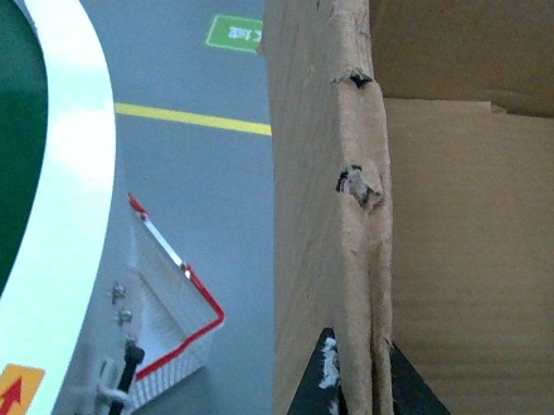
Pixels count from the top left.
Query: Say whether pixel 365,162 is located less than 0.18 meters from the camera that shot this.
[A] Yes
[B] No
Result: [A] Yes
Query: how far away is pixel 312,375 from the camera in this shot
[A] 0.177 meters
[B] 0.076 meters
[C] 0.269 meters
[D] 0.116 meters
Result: [B] 0.076 meters
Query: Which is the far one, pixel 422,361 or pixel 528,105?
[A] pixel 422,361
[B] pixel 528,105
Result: [B] pixel 528,105
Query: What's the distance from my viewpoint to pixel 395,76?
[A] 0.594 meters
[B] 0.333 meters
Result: [B] 0.333 meters
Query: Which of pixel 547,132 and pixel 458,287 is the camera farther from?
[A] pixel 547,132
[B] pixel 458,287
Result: [A] pixel 547,132
